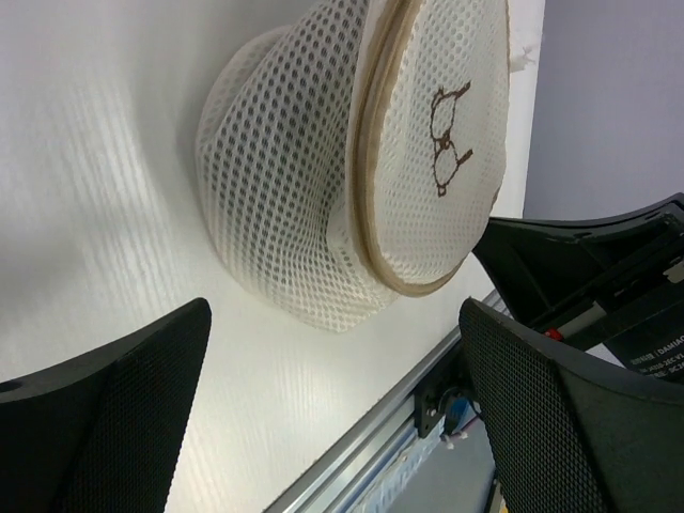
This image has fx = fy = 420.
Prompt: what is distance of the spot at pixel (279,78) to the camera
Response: 15.5 centimeters

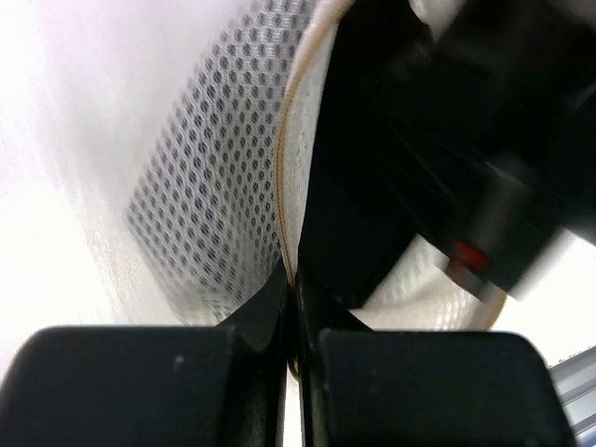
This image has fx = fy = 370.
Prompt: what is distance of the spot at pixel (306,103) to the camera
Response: 13.9 centimeters

